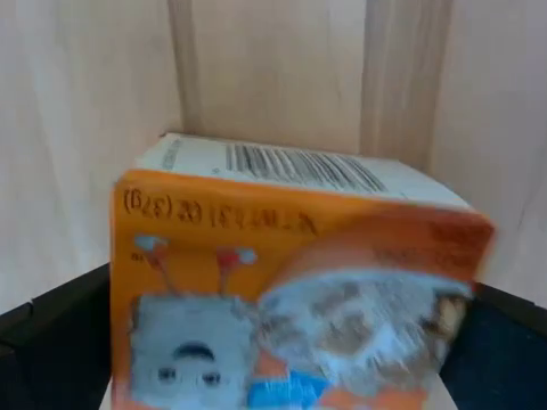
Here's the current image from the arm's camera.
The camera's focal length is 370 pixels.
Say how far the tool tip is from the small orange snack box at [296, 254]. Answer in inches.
1.6 in.

